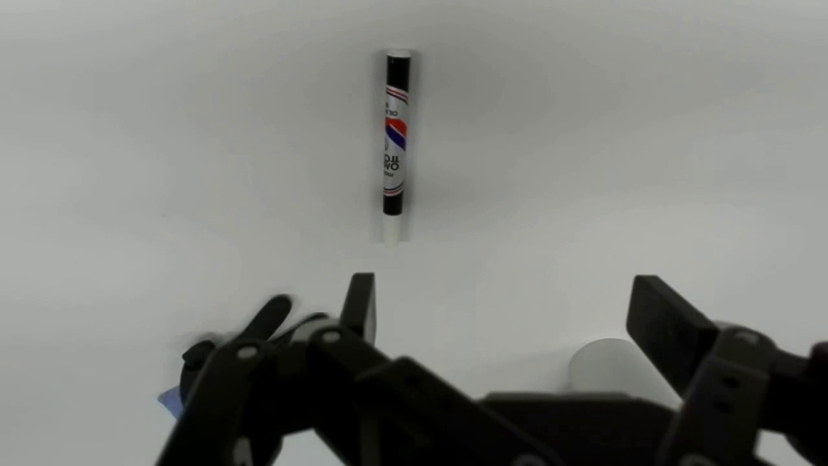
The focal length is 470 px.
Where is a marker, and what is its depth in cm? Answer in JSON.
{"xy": [398, 57], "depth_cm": 31.1}
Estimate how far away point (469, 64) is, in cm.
32.7
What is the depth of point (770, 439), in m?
0.510
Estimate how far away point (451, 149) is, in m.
0.355
